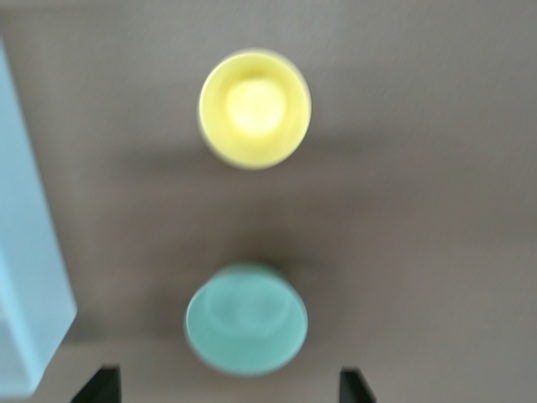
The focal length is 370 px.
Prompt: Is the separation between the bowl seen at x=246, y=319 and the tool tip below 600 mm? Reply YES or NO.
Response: YES

